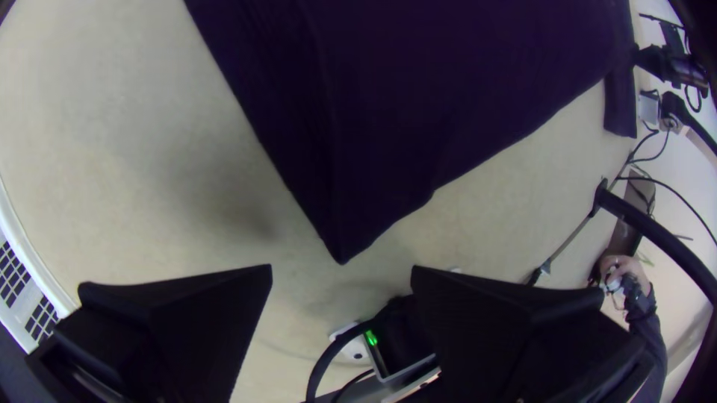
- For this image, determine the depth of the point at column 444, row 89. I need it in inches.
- 4.9 inches
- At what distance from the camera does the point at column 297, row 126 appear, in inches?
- 4.5 inches
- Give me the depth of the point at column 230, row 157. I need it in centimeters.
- 11.3 centimeters
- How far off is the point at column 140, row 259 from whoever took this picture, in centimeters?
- 12.0 centimeters
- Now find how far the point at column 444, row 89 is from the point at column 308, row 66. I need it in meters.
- 0.074 meters
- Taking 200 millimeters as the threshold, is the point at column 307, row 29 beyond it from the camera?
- No
